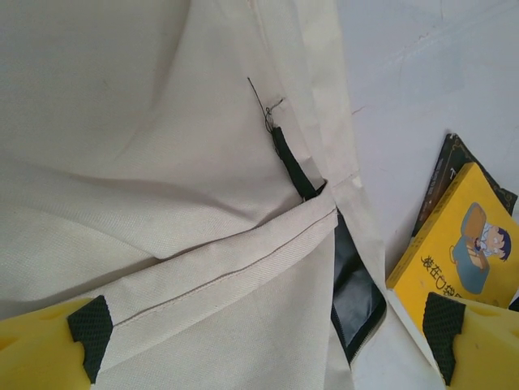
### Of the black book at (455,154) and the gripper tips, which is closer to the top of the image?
the black book at (455,154)

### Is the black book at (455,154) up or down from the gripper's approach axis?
down

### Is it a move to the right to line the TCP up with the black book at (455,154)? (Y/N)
Y

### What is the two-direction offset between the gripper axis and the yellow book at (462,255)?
right by 22 cm, down by 15 cm

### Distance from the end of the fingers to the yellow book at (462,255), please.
34 cm

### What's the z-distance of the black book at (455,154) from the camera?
39 cm

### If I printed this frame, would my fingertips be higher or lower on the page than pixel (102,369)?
higher

